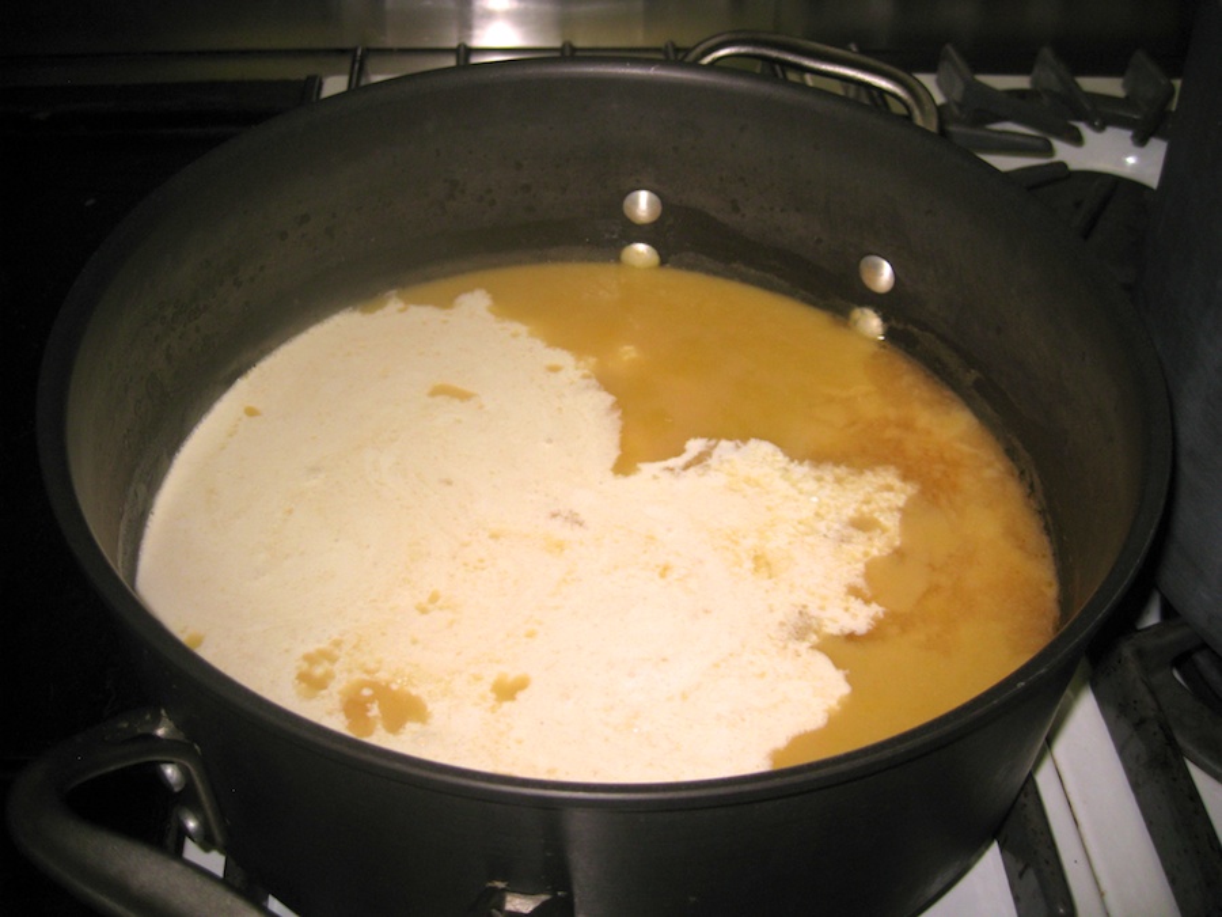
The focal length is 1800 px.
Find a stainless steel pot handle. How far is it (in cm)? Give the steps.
Position in the image: (824, 67)
Edge pixels: (705, 40), (933, 99)
Span in the image = √((933 - 705)² + (99 - 40)²) = 236 px
True span ≈ 9.5 cm
Depth = focal length · true span / span in the image = 1800 · 9.5 / 236 = 72.5 cm
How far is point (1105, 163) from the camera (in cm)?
80.5
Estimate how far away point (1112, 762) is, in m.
0.630
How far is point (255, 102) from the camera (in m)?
0.832
